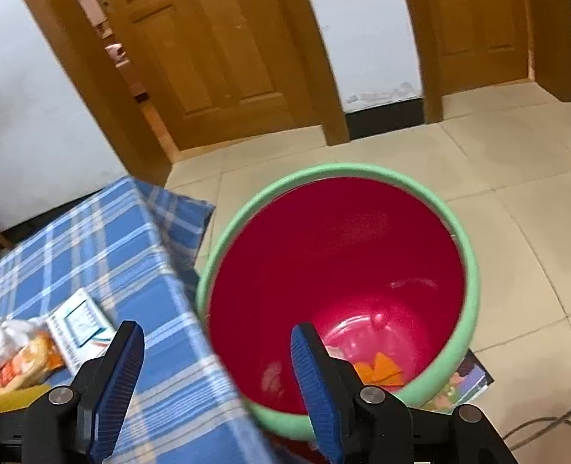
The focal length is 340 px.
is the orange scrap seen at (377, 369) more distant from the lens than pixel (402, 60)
Nope
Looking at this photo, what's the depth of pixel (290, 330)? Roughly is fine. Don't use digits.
Forty-five centimetres
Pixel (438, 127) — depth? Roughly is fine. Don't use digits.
One hundred thirty-one centimetres
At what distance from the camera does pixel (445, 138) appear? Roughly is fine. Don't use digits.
One hundred twenty-five centimetres
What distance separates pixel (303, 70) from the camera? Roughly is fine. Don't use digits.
One hundred thirty-three centimetres
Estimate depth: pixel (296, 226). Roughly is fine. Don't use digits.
Thirty-seven centimetres
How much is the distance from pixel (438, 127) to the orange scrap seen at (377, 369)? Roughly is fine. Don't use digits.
One hundred twenty centimetres
